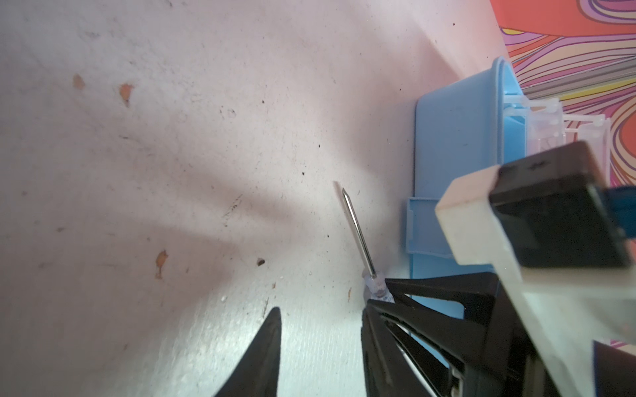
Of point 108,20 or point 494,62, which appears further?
point 494,62

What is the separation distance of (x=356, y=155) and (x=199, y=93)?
0.109 m

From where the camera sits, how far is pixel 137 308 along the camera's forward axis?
0.287 ft

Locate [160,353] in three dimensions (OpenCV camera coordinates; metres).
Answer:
(-0.066, 0.062, 0.092)

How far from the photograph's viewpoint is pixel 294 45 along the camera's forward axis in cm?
13.4

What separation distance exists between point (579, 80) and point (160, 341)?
3.183 ft

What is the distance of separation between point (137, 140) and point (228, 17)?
0.233 ft

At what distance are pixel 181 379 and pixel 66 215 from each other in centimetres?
7.7

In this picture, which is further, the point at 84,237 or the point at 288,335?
the point at 288,335

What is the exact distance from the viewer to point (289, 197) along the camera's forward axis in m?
0.132

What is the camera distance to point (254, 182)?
0.388 ft

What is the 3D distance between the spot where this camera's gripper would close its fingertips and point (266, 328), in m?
0.025

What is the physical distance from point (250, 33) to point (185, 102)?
0.167 ft

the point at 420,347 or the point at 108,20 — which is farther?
the point at 420,347

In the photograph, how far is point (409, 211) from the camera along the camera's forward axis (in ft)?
0.666

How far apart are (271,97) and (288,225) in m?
0.069

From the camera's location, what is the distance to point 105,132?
0.267 feet

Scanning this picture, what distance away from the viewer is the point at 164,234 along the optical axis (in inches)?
3.66

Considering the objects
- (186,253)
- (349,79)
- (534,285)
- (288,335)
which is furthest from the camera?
(349,79)

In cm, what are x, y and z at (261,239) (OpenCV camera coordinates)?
(-3.2, 2.2, 12.1)

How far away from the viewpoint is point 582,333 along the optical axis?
3.02 inches

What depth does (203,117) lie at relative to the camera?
0.103 metres

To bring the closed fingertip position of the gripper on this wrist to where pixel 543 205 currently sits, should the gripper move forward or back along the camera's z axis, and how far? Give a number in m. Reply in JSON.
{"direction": "back", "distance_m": 0.029}

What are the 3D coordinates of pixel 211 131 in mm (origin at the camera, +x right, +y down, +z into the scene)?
(-51, -28, 105)

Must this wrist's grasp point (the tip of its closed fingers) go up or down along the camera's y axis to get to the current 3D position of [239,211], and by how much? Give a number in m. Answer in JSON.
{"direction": "up", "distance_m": 0.043}

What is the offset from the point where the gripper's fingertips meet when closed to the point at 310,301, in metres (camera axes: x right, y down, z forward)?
(-0.006, 0.013, 0.047)

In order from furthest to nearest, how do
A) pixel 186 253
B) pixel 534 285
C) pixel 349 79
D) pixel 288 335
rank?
pixel 349 79 → pixel 288 335 → pixel 186 253 → pixel 534 285
